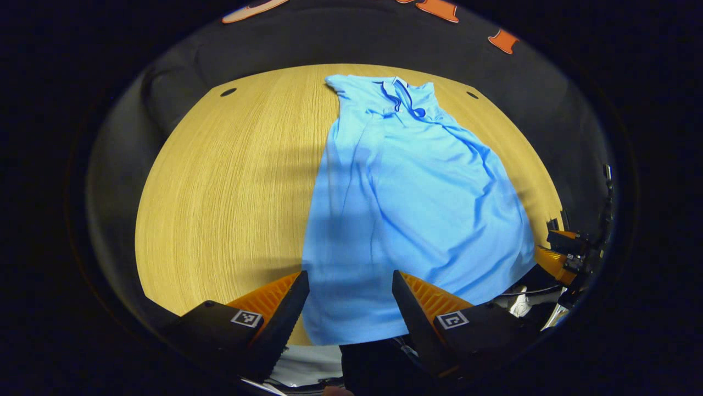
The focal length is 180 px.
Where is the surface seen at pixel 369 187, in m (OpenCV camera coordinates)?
(0.024, -0.019, 0.215)

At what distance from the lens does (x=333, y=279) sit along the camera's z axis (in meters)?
0.167

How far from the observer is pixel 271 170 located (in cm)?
22.2

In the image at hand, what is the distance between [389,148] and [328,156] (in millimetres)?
91

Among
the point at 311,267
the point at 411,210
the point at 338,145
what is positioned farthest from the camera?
the point at 338,145

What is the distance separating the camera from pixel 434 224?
0.648 ft

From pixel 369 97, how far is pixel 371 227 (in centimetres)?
30.1

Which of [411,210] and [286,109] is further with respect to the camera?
[286,109]

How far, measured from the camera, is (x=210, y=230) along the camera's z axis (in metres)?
0.176

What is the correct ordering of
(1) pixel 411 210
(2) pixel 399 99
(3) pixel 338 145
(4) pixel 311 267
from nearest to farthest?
(4) pixel 311 267 → (1) pixel 411 210 → (3) pixel 338 145 → (2) pixel 399 99

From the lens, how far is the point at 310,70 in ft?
1.351

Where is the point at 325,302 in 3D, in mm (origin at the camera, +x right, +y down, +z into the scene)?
(-25, 120, 155)

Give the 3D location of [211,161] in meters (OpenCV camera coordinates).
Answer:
(-0.236, -0.077, 0.221)

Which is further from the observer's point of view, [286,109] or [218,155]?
[286,109]

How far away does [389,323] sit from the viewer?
0.144 meters

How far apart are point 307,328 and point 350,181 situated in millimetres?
206

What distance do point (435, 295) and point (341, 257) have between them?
0.107 m

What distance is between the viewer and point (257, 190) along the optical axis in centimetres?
20.7

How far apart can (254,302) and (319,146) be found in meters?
0.234

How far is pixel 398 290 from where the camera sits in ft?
0.409

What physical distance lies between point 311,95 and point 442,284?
45.3 centimetres

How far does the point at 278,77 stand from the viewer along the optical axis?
1.280ft

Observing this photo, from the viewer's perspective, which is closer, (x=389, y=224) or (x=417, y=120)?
(x=389, y=224)
